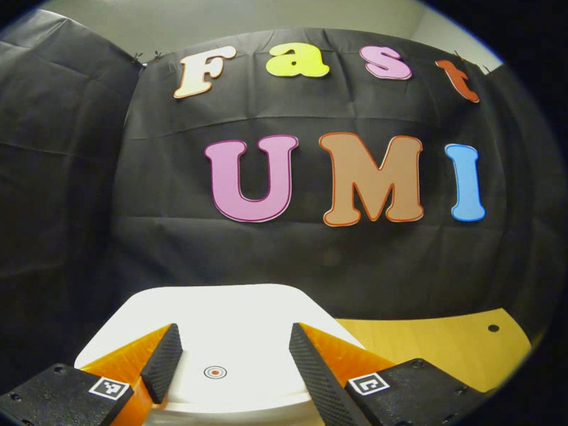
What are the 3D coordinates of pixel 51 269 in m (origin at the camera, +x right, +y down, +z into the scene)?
(-0.624, 0.169, 0.350)

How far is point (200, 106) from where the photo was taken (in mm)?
702

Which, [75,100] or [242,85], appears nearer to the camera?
[75,100]

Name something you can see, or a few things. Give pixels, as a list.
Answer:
- white garbage bin [232, 425]

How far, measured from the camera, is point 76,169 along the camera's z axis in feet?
1.52

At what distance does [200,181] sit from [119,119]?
483 millimetres

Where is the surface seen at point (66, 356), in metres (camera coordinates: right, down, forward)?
(-0.631, 0.506, 0.298)

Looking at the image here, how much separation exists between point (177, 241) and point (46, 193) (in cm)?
50.1

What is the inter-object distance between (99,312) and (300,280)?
2.438 feet

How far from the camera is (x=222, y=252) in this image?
0.73 meters

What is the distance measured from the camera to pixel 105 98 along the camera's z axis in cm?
54.6

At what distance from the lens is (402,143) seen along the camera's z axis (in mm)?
617

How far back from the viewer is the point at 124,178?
2.296 ft

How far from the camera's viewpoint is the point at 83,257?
0.50m

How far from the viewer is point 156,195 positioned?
0.73 m

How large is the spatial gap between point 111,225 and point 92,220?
0.12 metres
